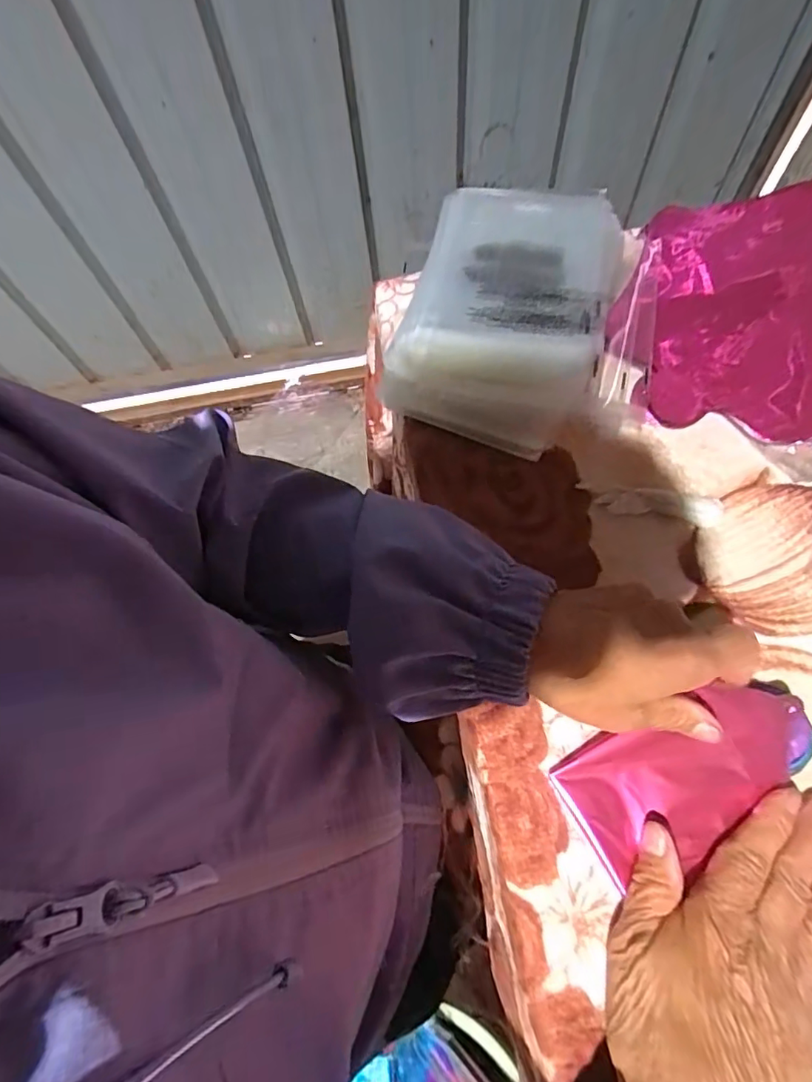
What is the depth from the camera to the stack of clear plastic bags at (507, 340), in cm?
40.6
